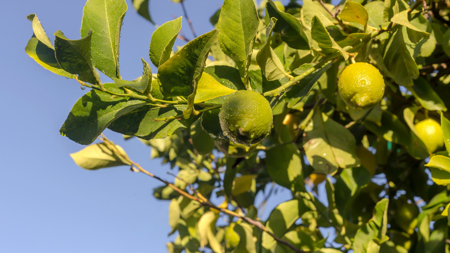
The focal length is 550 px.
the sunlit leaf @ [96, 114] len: 9.6 cm.
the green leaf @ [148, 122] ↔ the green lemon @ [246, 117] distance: 14.0 cm.
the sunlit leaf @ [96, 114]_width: 4.4 cm.
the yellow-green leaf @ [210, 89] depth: 64.6 cm.
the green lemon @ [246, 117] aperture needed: 6.0 cm.
